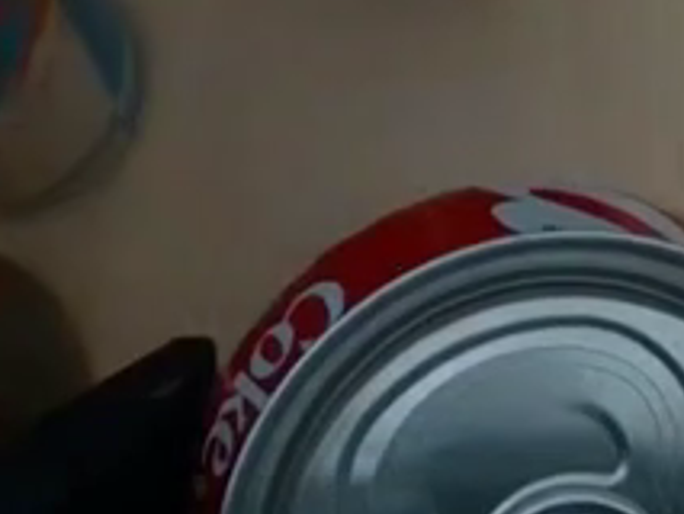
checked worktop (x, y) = Not found.
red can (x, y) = (563, 496)
